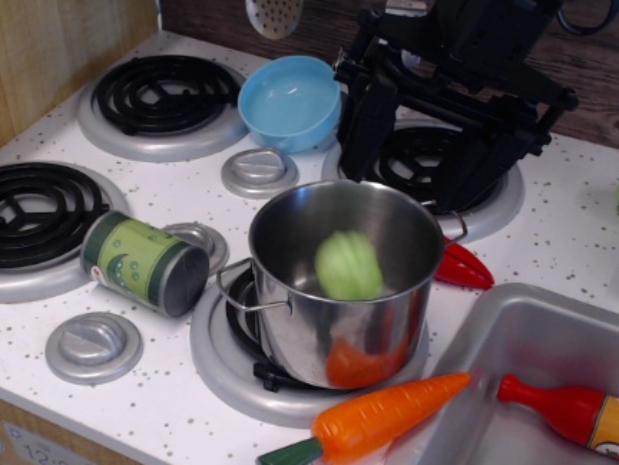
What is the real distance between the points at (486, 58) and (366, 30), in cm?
4.8
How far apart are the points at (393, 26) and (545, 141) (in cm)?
8.7
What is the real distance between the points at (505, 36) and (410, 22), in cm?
4.0
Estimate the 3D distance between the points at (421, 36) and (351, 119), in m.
0.042
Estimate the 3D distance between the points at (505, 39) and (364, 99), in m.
0.058
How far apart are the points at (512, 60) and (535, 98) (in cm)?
2.3
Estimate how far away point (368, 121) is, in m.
0.359
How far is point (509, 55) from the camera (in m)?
0.340
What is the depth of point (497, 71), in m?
0.345
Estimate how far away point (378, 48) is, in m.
0.351
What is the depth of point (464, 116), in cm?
36.9
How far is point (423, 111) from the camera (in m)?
0.366
